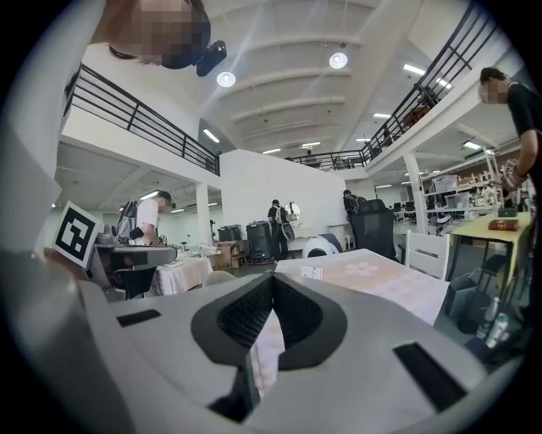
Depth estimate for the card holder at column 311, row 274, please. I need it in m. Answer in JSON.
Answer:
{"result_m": 0.43}
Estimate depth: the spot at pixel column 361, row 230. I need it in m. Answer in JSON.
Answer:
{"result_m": 1.36}
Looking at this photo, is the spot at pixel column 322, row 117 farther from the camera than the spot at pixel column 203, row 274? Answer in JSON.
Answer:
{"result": true}
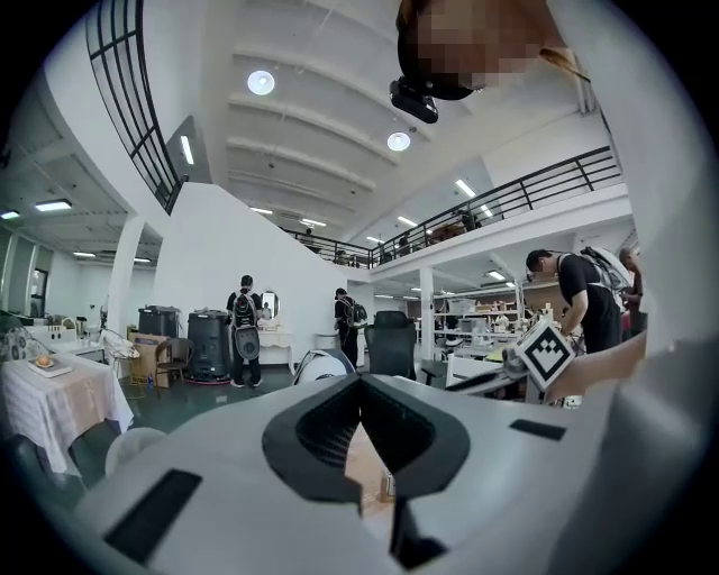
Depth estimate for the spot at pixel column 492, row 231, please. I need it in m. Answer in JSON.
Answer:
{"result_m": 2.52}
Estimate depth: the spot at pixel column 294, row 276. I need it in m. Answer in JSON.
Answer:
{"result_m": 3.37}
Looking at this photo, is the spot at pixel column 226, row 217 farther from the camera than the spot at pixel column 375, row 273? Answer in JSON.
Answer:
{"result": false}
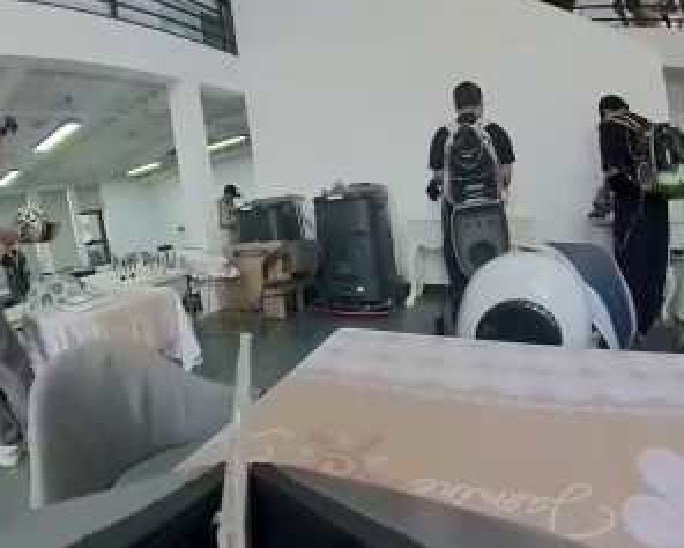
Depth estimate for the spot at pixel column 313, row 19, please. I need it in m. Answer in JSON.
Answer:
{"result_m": 3.21}
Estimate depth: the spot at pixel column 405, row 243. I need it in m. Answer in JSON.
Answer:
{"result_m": 3.39}
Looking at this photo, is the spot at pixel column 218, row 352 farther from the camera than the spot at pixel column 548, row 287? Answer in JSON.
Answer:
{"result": true}
